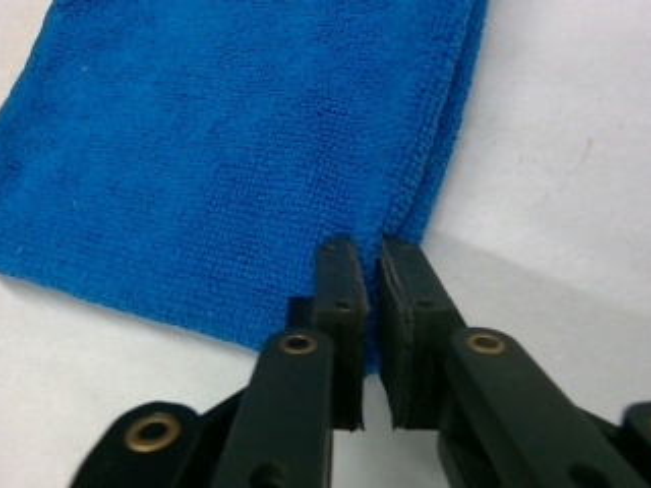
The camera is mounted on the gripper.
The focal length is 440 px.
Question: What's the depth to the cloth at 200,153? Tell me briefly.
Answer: From the viewpoint of this photo, the cloth at 200,153 is 14.0 cm away.

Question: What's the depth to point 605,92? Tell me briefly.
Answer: From the viewpoint of this photo, point 605,92 is 12.0 cm away.

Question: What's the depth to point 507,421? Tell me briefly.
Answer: From the viewpoint of this photo, point 507,421 is 5.2 cm away.

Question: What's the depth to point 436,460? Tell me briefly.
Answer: From the viewpoint of this photo, point 436,460 is 9.8 cm away.

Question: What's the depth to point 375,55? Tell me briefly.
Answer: From the viewpoint of this photo, point 375,55 is 13.0 cm away.

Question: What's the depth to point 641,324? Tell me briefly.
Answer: From the viewpoint of this photo, point 641,324 is 9.7 cm away.

